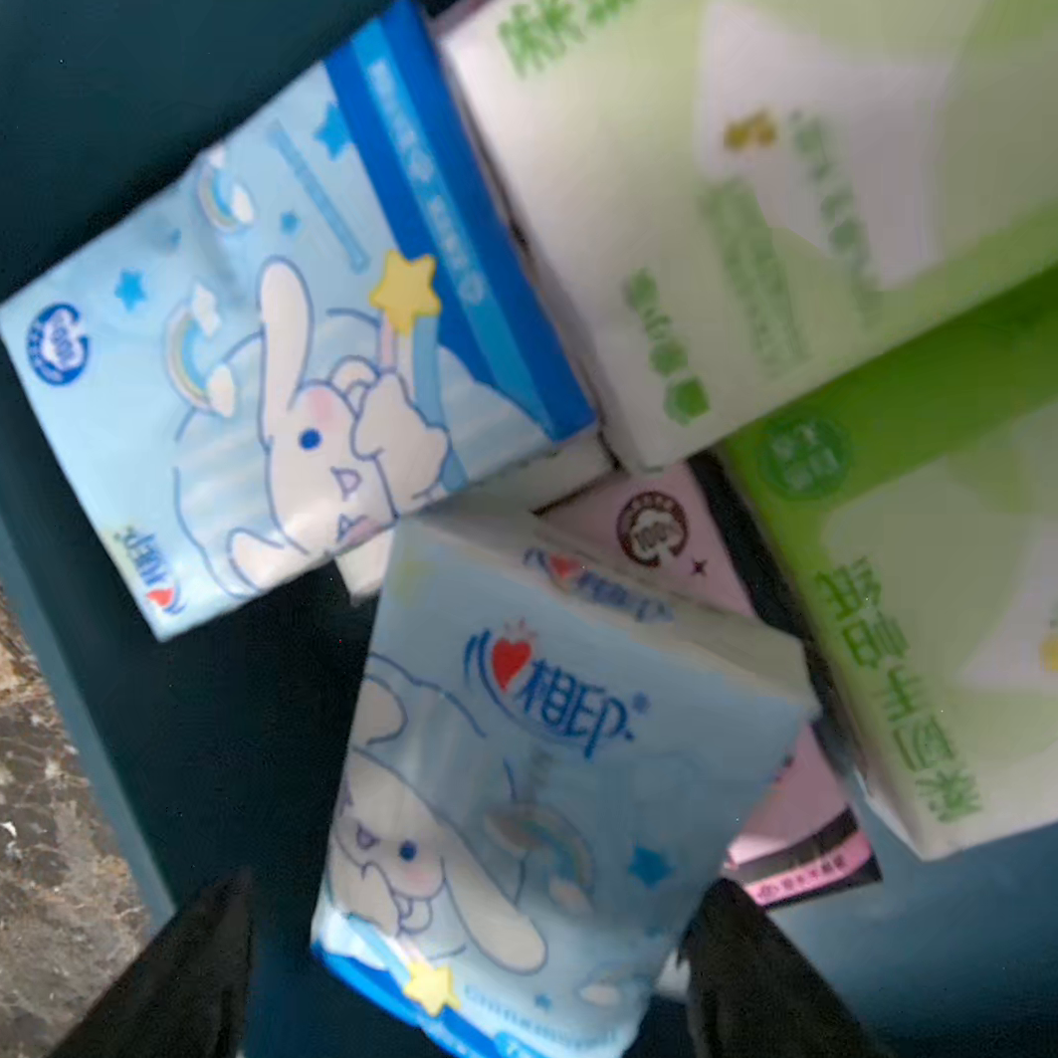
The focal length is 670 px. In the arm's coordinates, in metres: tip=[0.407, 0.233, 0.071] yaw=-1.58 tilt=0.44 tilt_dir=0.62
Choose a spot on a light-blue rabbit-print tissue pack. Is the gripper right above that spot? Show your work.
Light-blue rabbit-print tissue pack: at (545, 737)
Spot straight below the gripper: (463, 901)
Gap right in the picture ~ 0.012 m
Gap up in the picture ~ 0.027 m
Picture right, in the arm's axes = (cos(yaw), sin(yaw)) = (cos(-1.58), sin(-1.58)) = (-0.009, -1.000)
Picture up, in the arm's axes = (-sin(yaw), cos(yaw)) = (1.000, -0.009)
Move = gap right * picture right + gap up * picture up = 0.012 * (-0.009, -1.000) + 0.027 * (1.000, -0.009) = (0.027, -0.012) m
Goal = tip + move = (0.407, 0.233) + (0.027, -0.012) = (0.434, 0.221) m
Length of the move = sqrt(0.027**2 + (-0.012)**2) = 0.030 m
Lined up (within 0.02 m)? 0.030 >= 0.02, so no
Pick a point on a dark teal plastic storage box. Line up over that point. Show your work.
Dark teal plastic storage box: at (8, 114)
Spot straight below the gripper: (463, 901)
Gap right in the picture ~ -0.061 m
Gap up in the picture ~ 0.100 m
Picture right, in the arm's axes = (cos(yaw), sin(yaw)) = (cos(-1.58), sin(-1.58)) = (-0.009, -1.000)
Picture up, in the arm's axes = (-sin(yaw), cos(yaw)) = (1.000, -0.009)
Move = gap right * picture right + gap up * picture up = -0.061 * (-0.009, -1.000) + 0.100 * (1.000, -0.009) = (0.101, 0.060) m
Goal = tip + move = (0.407, 0.233) + (0.101, 0.060) = (0.508, 0.293) m
Length of the move = sqrt(0.101**2 + 0.060**2) = 0.117 m
Lined up before moving (within 0.02 m)? 0.117 >= 0.02, so no
